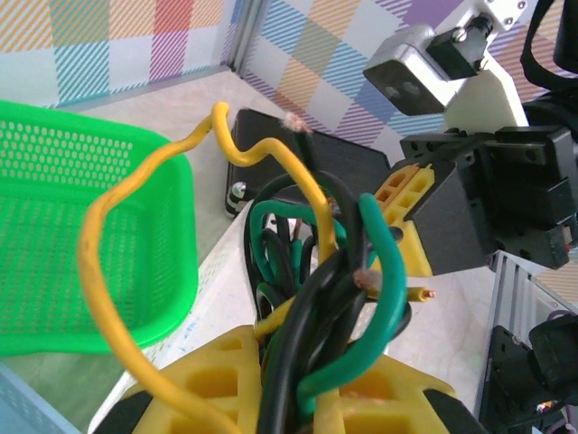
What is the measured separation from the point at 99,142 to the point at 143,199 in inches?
3.38

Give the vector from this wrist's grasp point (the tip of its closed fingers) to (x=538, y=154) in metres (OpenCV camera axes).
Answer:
(0.116, -0.064, 0.068)

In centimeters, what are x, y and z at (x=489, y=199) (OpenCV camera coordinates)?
(10.9, -1.0, 18.6)

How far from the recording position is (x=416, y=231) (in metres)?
0.174

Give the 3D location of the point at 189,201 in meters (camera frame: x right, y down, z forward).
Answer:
(-0.101, -0.018, 0.379)

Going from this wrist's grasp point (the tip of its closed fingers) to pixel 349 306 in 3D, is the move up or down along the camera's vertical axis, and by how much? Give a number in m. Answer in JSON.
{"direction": "up", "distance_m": 0.018}

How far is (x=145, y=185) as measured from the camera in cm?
44.5

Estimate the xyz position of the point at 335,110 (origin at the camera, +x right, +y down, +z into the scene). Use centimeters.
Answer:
(11.6, -24.1, 79.5)

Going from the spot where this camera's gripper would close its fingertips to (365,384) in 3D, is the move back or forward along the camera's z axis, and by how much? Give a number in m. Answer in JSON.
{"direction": "back", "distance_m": 0.021}

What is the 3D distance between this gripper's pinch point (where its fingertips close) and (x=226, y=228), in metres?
0.417

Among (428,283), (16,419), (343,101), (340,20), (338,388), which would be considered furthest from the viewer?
(343,101)

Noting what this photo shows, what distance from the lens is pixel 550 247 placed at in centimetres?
16.9

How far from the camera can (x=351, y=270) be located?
0.070 metres

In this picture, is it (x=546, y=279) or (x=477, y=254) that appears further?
(x=546, y=279)

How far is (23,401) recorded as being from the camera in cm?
24.8

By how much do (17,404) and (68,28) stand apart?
1.538 ft

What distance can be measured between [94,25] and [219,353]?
596 millimetres

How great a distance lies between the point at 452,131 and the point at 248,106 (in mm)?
572

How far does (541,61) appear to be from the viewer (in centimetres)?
56.2

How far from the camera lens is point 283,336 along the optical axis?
0.066 meters

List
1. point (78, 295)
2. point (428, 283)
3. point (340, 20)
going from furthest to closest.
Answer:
point (340, 20) → point (428, 283) → point (78, 295)

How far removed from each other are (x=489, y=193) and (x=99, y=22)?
0.574 metres

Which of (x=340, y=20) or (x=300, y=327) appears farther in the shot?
(x=340, y=20)

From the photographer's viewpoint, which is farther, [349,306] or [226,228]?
[226,228]

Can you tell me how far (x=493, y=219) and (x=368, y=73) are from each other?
0.105 meters

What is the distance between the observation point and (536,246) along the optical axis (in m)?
0.175

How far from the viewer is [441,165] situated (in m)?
0.183
